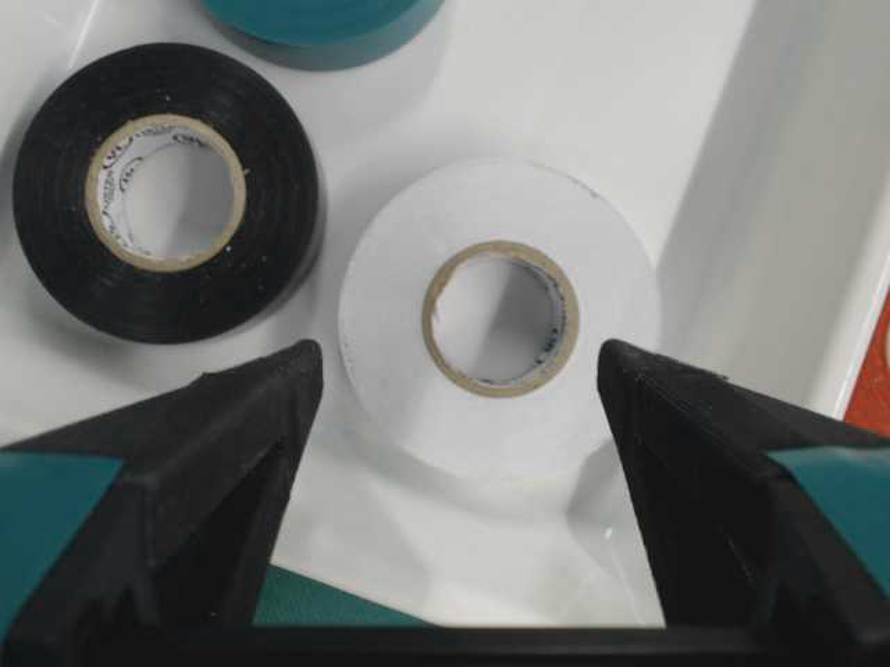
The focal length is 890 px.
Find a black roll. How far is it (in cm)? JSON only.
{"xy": [141, 96], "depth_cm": 20.5}
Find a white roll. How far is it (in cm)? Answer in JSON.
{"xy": [508, 235], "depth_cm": 20.7}
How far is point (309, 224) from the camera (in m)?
0.21
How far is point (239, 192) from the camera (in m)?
0.21
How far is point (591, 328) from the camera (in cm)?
20.7
